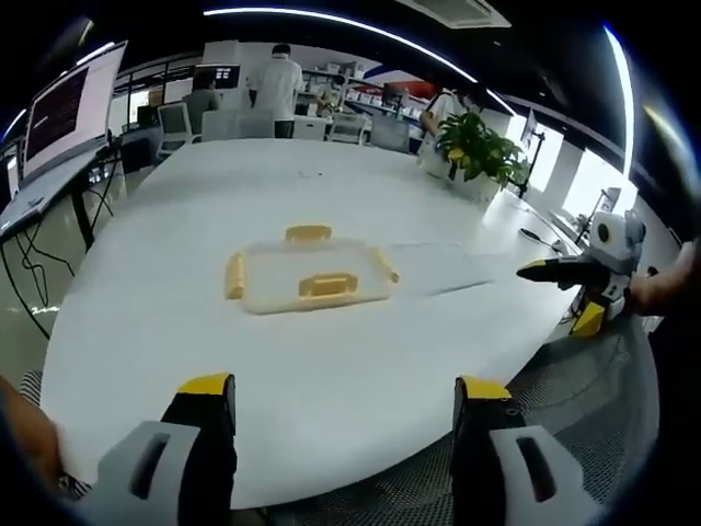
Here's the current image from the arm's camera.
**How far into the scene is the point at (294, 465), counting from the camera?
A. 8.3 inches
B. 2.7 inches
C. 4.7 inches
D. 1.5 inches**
C.

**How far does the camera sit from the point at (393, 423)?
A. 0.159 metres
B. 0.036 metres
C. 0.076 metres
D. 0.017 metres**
A.

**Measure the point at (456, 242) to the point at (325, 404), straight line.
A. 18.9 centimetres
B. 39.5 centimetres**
B.

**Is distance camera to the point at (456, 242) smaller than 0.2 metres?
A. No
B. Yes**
A.

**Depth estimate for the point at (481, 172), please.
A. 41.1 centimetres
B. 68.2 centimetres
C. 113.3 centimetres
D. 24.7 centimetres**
B.

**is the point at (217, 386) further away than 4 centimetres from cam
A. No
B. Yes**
B.

